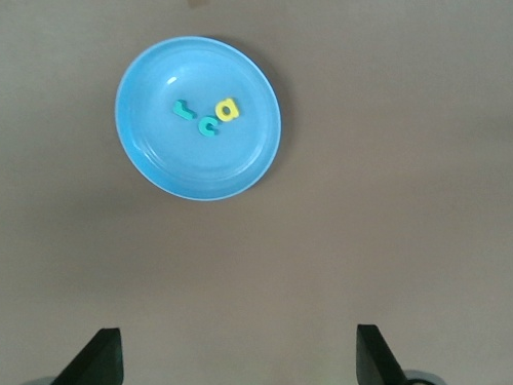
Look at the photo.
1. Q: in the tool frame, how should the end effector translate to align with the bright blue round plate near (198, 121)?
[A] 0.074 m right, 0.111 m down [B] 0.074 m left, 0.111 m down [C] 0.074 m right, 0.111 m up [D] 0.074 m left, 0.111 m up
D
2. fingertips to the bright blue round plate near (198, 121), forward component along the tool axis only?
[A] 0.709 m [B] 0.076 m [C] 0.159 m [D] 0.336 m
D
